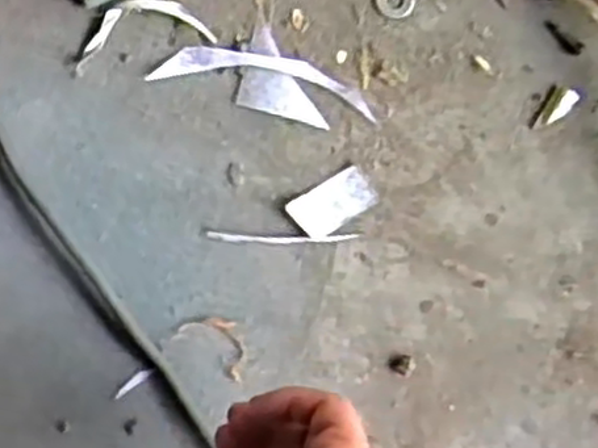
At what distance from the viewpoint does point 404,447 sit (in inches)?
20.15

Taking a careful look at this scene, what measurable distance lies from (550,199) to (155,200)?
0.21 meters

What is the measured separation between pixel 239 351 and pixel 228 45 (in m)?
0.17

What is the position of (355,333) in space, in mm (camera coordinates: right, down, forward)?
(30, 59, 512)

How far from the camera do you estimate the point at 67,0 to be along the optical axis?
0.51 m

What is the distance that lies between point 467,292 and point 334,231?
8.0 centimetres

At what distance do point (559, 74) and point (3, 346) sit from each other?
33.6cm

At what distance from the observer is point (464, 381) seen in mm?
515

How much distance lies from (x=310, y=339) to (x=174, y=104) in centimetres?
14.7

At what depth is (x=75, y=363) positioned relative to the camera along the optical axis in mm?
500

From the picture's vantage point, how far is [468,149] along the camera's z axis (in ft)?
1.71

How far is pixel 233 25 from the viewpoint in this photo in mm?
508

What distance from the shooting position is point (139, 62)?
1.657ft

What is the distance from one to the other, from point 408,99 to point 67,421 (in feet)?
0.83

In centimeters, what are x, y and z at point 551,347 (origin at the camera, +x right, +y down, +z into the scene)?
(13.6, 6.7, 52.4)

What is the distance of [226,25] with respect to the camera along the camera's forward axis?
50.7 centimetres

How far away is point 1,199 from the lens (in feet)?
1.64

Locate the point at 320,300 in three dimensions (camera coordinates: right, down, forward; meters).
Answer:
(0.011, 0.041, 0.512)
